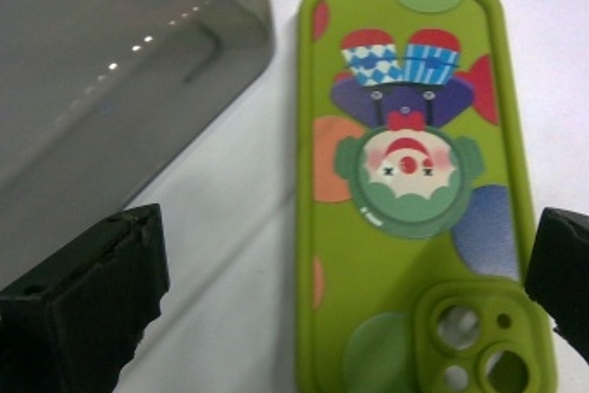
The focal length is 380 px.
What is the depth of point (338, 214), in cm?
12.0
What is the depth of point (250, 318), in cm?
12.3
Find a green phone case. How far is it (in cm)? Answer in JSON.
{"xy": [424, 328], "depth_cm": 11.0}
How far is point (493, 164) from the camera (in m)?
0.123
